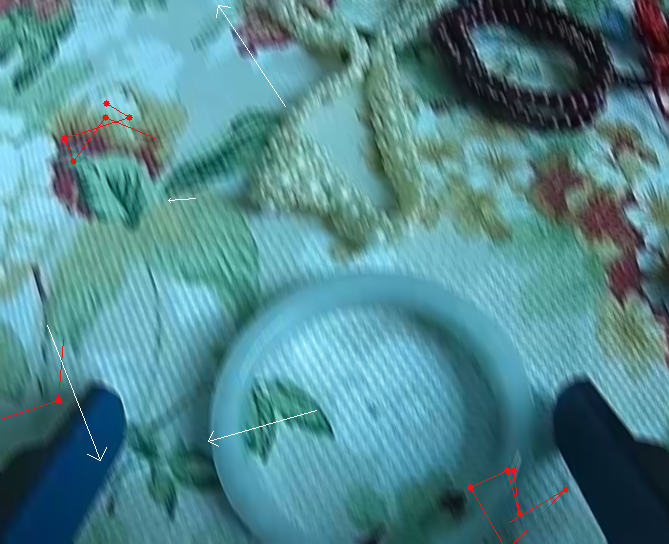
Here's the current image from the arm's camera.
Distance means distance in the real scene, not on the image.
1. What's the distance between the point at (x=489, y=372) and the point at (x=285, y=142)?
8.1 cm
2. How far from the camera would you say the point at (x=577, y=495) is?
10.4 cm
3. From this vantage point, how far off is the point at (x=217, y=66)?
16.6 cm
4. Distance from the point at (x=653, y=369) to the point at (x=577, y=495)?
3.9 cm
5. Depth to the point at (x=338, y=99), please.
15.7 cm
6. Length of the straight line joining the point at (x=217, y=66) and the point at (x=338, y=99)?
4.4 cm
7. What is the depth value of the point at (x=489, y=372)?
11.9 cm
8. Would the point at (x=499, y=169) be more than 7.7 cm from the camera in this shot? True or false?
true
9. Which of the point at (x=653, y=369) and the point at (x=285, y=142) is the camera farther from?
the point at (x=285, y=142)
